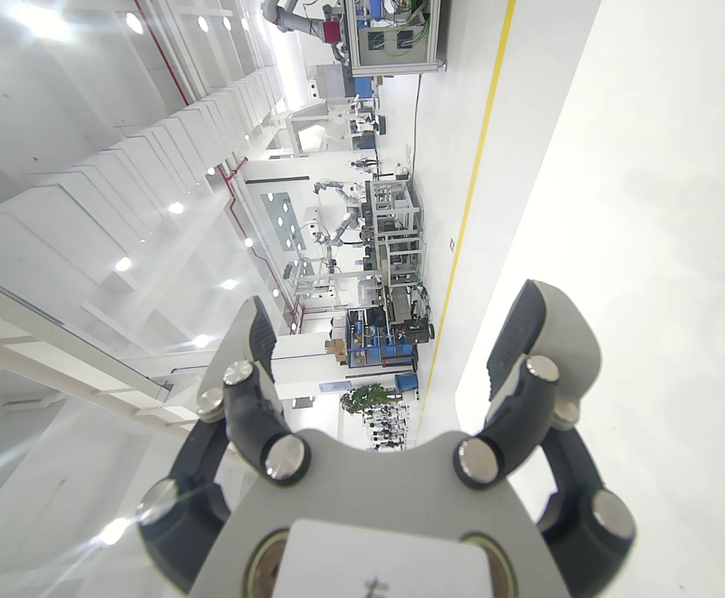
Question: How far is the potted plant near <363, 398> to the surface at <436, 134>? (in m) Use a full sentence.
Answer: The actual distance between the potted plant near <363, 398> and the surface at <436, 134> is close to 5.544 m.

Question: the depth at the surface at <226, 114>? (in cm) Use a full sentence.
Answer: In this image, the depth of the surface at <226, 114> is roughly 391.3 cm.

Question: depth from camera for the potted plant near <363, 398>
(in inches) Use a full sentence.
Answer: In this image, the depth of the potted plant near <363, 398> is roughly 234.4 in.

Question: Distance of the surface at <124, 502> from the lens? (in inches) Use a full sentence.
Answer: From the lens, the surface at <124, 502> is about 154.3 in away.

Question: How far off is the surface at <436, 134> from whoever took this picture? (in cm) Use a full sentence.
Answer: In camera coordinates, the surface at <436, 134> has a depth of 303.6 cm.

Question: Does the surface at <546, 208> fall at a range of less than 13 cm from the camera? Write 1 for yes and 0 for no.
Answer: 0

